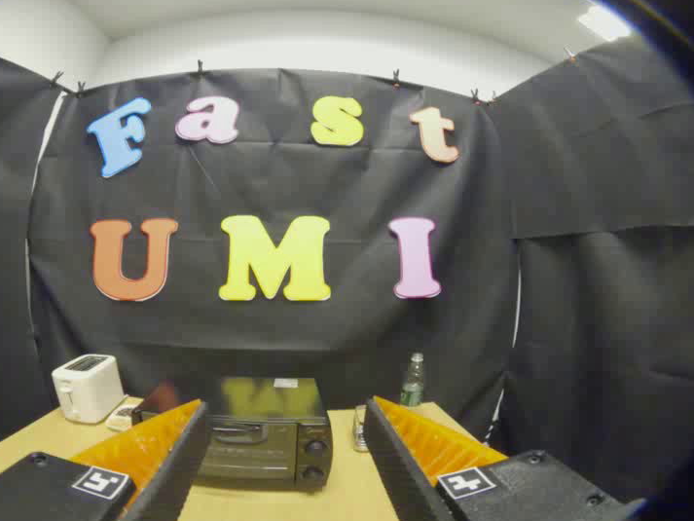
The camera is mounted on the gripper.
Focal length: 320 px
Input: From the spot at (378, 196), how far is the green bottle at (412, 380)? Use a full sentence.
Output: The green bottle at (412, 380) lies at a distance from the spot at (378, 196) of about 26.9 inches.
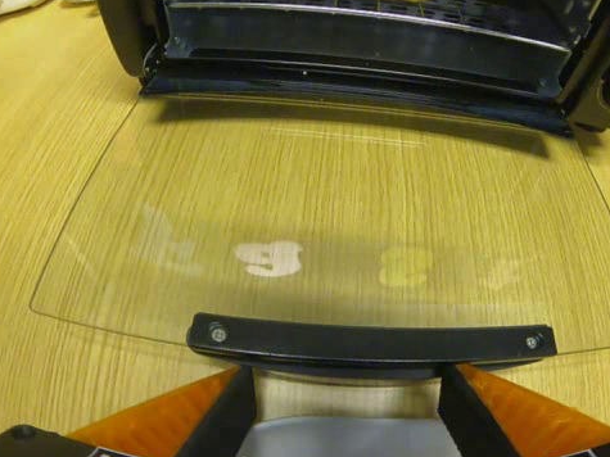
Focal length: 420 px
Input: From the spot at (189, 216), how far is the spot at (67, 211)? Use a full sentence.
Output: The spot at (67, 211) lies at a distance from the spot at (189, 216) of about 2.9 inches.
